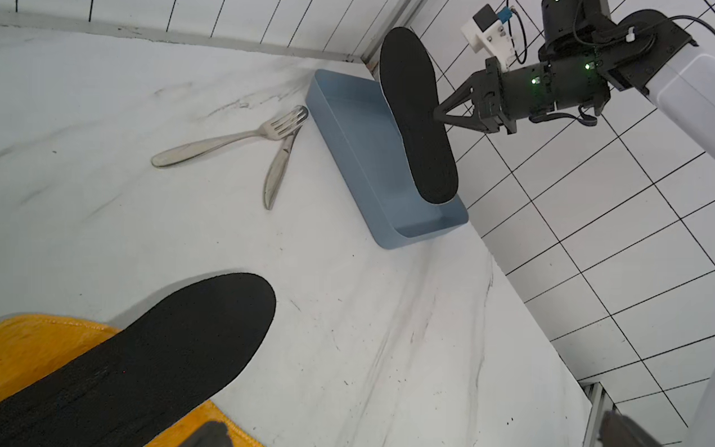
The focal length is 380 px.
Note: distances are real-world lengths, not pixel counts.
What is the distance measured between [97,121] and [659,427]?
853 mm

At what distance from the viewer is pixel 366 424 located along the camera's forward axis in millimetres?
368

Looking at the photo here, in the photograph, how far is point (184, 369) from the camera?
298mm

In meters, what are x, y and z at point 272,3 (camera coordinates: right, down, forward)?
(-0.115, -0.291, 0.549)

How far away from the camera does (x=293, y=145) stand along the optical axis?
502mm

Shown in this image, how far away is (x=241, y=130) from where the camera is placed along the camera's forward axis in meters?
0.464

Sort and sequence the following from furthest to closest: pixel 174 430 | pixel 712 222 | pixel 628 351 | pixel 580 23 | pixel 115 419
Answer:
pixel 628 351
pixel 712 222
pixel 580 23
pixel 174 430
pixel 115 419

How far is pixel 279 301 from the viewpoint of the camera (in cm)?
38.2

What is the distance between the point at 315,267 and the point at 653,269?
1.661 ft

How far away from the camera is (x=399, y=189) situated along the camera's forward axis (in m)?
0.585

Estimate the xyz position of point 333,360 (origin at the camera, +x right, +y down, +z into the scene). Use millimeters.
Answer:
(-20, 127, 382)

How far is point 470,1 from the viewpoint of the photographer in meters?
0.617

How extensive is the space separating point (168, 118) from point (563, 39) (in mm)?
413

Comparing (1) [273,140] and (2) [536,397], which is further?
(2) [536,397]

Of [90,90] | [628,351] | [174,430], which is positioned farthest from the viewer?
[628,351]

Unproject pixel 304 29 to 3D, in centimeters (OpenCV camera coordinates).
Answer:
(-8.0, -29.3, 62.2)

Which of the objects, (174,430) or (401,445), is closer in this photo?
(174,430)

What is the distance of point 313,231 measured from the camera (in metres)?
0.449

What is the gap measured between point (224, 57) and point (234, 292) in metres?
0.308

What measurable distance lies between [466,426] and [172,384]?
0.315m

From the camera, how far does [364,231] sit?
49.8 cm

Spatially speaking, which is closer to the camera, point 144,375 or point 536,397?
point 144,375

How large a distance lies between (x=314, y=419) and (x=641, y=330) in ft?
1.750
